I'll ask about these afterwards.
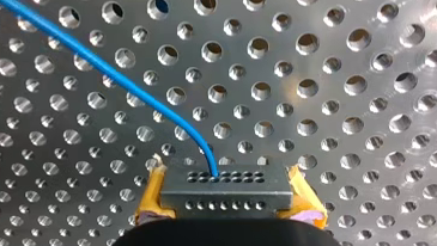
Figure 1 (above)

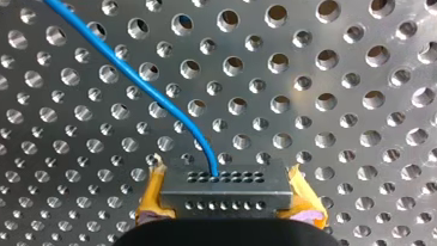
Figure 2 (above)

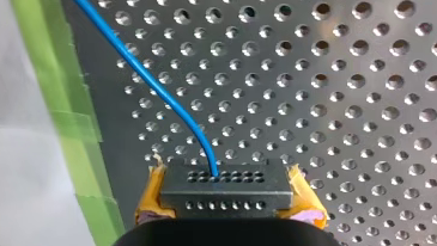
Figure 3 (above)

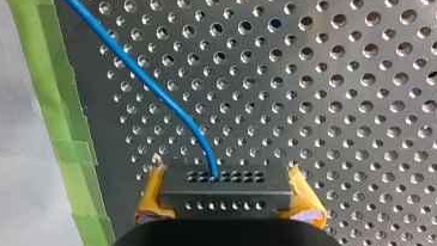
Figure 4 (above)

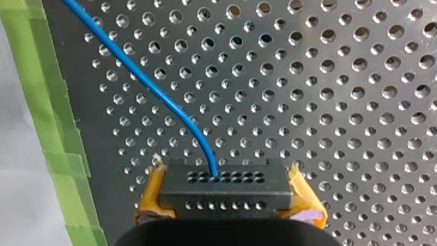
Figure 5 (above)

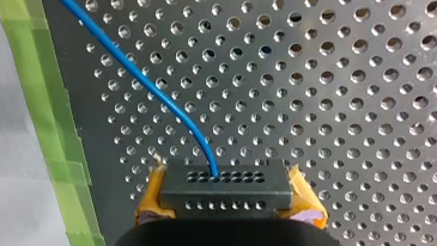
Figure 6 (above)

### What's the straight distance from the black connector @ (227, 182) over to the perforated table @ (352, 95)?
16.3 centimetres

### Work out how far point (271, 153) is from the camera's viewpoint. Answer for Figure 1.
18.0 centimetres

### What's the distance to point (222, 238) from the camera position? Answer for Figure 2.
7.9 centimetres

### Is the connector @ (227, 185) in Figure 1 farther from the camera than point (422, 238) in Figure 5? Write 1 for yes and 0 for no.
0

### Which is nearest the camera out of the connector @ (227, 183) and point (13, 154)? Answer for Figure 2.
The connector @ (227, 183)

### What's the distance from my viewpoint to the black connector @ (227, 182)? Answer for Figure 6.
11.8 centimetres

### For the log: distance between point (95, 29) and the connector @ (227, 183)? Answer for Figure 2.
10.0 centimetres

